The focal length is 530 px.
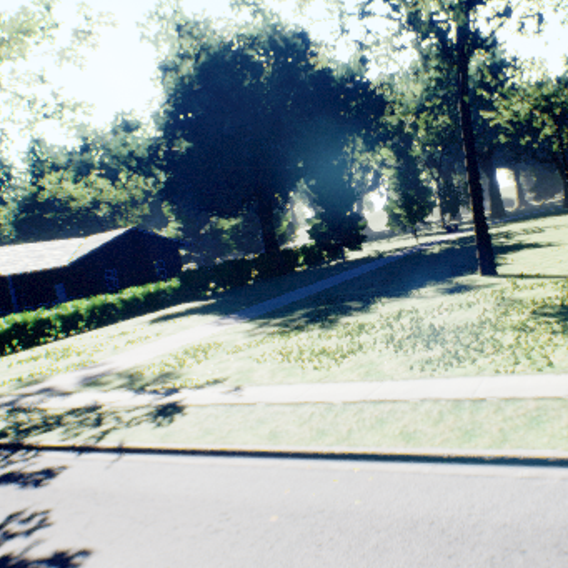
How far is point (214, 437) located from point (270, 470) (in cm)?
218

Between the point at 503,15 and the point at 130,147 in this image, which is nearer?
the point at 503,15

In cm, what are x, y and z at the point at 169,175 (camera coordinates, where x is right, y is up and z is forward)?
(-969, 976, 4923)

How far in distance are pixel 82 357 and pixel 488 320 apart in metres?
18.3

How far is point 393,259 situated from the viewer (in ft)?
148

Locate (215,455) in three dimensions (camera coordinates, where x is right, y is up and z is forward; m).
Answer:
(-1.11, -3.03, 10.23)

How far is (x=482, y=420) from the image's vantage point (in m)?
8.40

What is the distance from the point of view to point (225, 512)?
26.2 ft

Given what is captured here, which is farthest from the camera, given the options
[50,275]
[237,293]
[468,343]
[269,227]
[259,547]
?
[269,227]

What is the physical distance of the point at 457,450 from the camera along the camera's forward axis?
25.0 ft

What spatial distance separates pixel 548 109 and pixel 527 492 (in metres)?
59.4

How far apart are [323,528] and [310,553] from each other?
48 cm

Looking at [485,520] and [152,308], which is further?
[152,308]

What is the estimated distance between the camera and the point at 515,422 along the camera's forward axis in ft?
26.3

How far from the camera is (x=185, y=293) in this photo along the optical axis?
4601cm

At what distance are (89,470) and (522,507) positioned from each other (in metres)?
8.10

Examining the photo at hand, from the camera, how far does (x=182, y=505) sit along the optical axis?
8555mm

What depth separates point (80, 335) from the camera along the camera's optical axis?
35090mm

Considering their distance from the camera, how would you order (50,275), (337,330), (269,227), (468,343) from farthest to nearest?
(269,227) > (50,275) > (337,330) > (468,343)

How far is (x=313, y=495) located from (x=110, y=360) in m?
17.1

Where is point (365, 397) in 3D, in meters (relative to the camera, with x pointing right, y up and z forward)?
(1.74, -2.29, 10.97)

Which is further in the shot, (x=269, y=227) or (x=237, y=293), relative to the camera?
(x=269, y=227)

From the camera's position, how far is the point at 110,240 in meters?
45.6
